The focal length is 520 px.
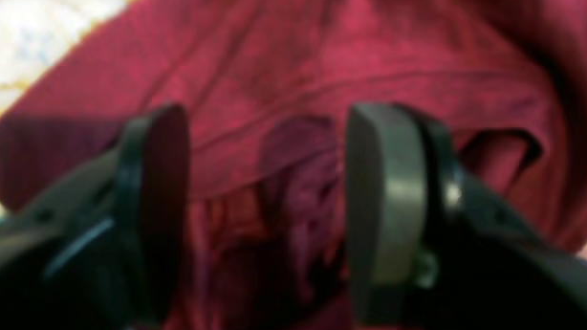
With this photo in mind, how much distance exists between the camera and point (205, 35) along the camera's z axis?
6.47 inches

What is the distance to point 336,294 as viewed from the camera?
7.28 inches

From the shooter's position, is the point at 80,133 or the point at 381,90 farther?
the point at 381,90

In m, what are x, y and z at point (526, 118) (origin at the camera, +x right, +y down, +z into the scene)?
(0.090, -0.018, 0.202)

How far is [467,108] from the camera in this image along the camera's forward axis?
0.639ft

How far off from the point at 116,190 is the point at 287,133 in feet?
0.29

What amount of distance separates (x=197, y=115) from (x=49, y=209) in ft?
0.27

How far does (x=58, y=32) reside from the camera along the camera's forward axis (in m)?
0.16

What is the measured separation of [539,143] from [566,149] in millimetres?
18

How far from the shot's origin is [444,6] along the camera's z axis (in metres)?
0.20

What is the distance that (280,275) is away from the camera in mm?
178

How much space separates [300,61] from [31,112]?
0.09 m

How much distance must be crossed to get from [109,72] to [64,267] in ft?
0.31

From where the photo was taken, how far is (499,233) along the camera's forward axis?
0.08 meters

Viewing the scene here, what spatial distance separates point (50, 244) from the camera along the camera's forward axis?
0.250ft

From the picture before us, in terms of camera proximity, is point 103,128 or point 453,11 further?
point 453,11

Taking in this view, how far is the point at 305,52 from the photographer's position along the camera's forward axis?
0.568 feet

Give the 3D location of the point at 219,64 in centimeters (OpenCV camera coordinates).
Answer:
(-2.4, -3.2, 16.5)

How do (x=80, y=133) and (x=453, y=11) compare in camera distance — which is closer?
(x=80, y=133)

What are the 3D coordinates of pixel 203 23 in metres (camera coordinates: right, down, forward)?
(-0.029, -0.045, 0.165)

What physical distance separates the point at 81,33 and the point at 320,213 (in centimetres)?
9.7
